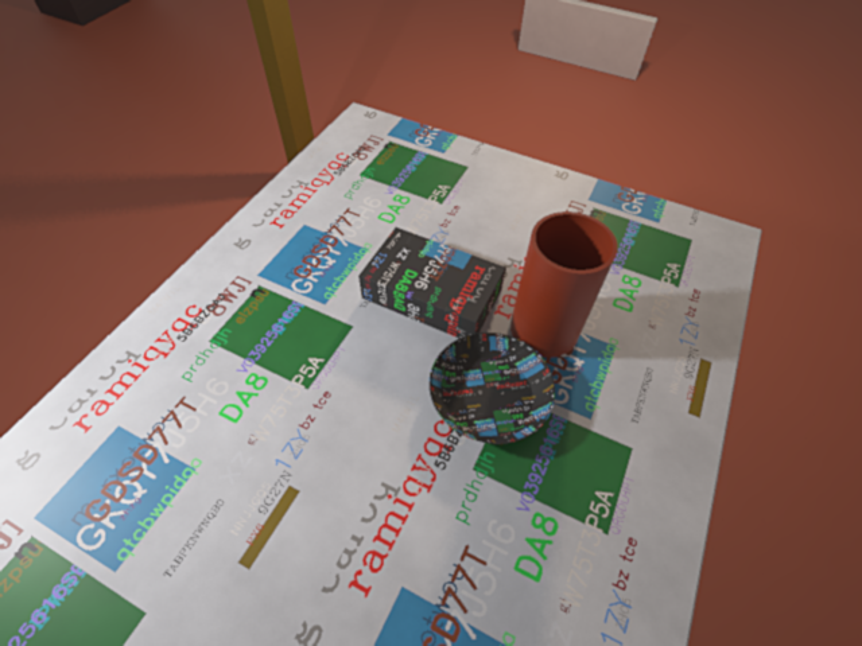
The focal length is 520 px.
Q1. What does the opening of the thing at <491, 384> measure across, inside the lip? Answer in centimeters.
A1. 11.7 cm

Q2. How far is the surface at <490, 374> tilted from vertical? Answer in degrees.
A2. 90 deg

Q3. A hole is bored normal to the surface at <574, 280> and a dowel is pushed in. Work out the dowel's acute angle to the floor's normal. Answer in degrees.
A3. 89 deg

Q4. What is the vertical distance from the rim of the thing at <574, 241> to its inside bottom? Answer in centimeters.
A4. 13.0 cm

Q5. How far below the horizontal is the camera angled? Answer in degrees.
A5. 55 deg

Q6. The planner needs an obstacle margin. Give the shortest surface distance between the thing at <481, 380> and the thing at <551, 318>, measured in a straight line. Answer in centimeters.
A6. 0.7 cm

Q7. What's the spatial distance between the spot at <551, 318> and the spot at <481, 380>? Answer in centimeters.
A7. 9.4 cm

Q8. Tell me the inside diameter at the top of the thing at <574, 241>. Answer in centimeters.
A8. 6.7 cm

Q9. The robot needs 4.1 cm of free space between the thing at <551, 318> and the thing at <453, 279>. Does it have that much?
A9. nope

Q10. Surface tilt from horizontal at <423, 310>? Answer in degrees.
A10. 89 deg

